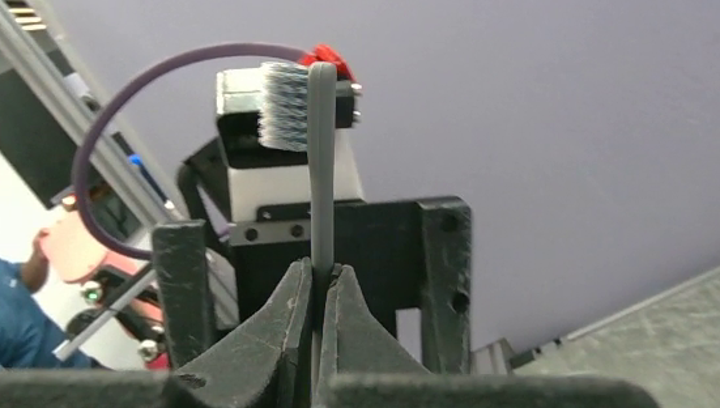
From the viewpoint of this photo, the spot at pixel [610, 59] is 68.4 cm away.
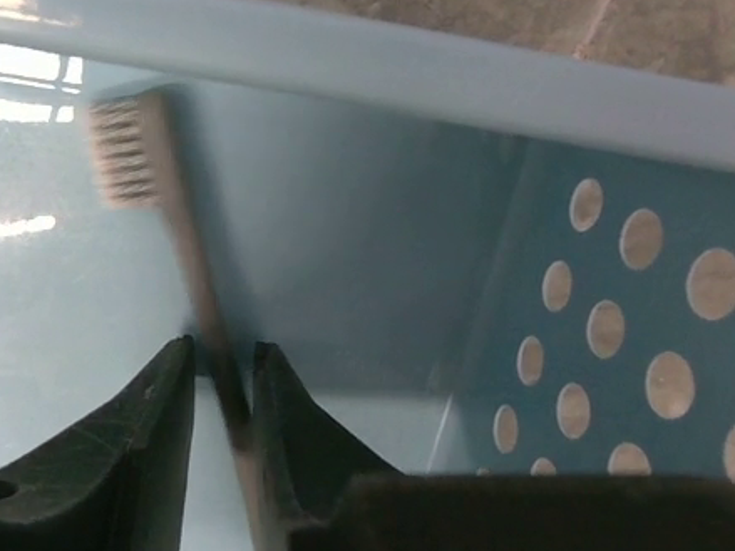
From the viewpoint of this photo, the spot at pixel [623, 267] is 11.5 cm away.
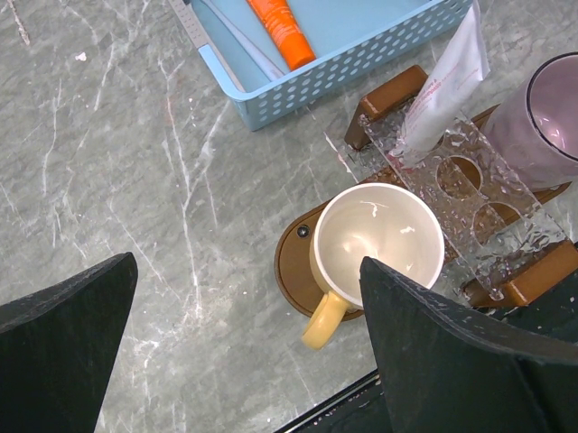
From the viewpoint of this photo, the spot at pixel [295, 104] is 38.8 cm away.
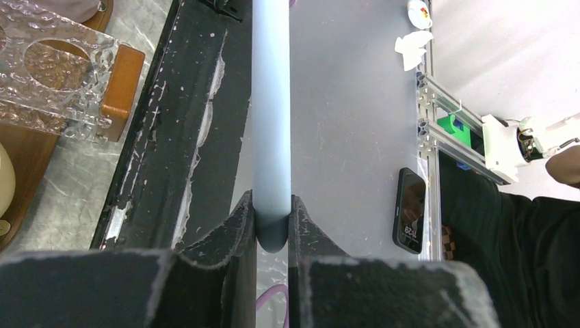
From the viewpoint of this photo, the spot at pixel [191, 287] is 4.5 cm away.
